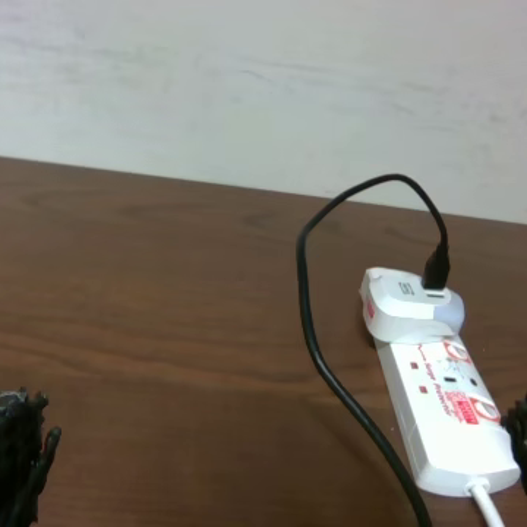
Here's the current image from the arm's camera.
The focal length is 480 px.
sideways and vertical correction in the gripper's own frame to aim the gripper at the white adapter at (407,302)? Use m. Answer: 0.098 metres to the right and 0.096 metres down
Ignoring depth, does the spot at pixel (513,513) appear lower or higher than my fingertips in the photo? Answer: lower
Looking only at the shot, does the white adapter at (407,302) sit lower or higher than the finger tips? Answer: higher
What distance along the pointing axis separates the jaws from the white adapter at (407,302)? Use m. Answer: roughly 0.224 metres
